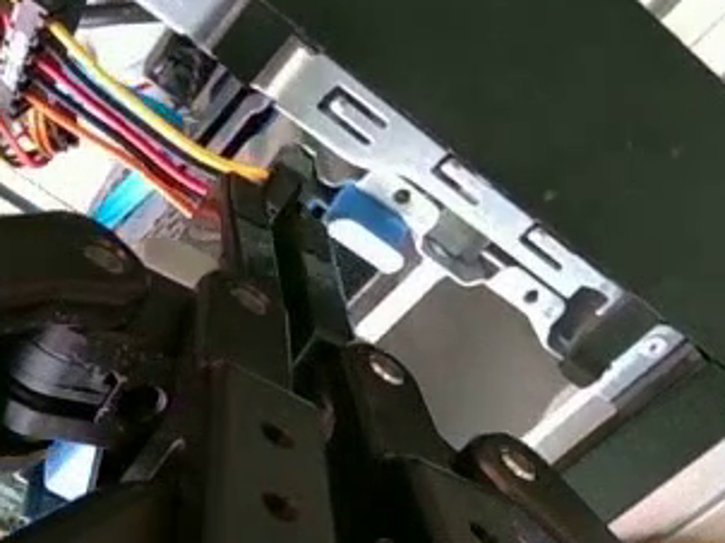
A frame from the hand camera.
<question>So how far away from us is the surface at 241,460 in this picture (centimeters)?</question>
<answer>approx. 8.6 centimeters</answer>
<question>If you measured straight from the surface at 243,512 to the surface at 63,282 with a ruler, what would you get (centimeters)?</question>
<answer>approx. 3.9 centimeters</answer>
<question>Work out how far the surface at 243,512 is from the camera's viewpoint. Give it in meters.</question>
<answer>approx. 0.080 meters</answer>
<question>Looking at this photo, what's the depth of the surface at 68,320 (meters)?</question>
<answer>approx. 0.104 meters</answer>
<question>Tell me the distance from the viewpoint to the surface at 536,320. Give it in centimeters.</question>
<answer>approx. 20.4 centimeters</answer>
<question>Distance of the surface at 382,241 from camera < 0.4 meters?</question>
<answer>yes</answer>
